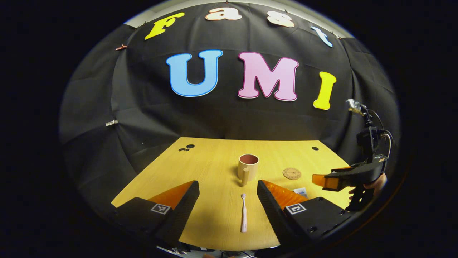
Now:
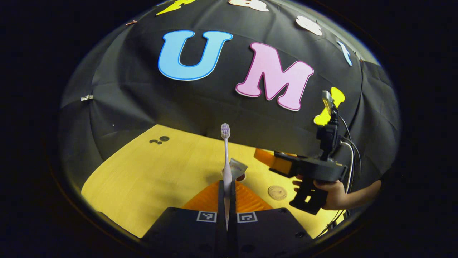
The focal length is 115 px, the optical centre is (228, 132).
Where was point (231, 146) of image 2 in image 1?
[247, 142]
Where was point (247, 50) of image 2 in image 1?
[237, 61]
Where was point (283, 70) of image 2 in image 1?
[271, 70]
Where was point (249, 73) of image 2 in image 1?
[245, 80]
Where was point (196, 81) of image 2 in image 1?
[206, 95]
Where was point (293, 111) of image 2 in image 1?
[291, 101]
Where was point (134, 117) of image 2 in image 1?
[160, 133]
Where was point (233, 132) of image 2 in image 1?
[246, 130]
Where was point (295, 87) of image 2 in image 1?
[286, 81]
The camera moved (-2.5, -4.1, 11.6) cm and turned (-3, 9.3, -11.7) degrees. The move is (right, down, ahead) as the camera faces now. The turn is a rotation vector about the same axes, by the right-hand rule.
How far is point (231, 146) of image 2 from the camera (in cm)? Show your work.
Same point in image 1: (247, 142)
Lens distortion: small
With the camera's turn undone = (247, 142) rotated by (3, -9.3, 11.7) degrees = (226, 138)
Shift in y = 138 - 146 = -8 px, too small to triangulate
Depth by eye ~ 63.3 cm
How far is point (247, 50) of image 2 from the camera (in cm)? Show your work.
Same point in image 1: (237, 61)
Lens distortion: too large to triangulate
Depth by eye ~ 36.3 cm
